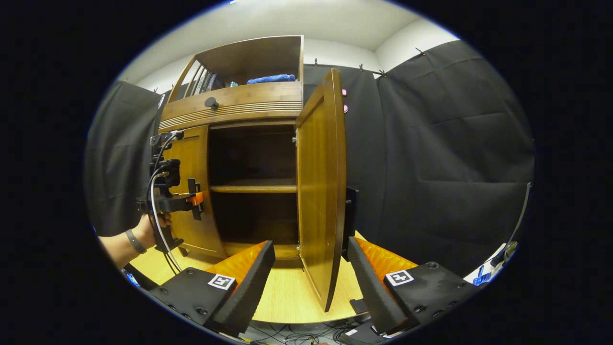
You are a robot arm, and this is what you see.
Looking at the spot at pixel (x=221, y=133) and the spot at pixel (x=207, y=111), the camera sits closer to the spot at pixel (x=207, y=111).
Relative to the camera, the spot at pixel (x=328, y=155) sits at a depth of 7.5 inches.
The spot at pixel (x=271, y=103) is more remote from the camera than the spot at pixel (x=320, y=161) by 7.6 inches.
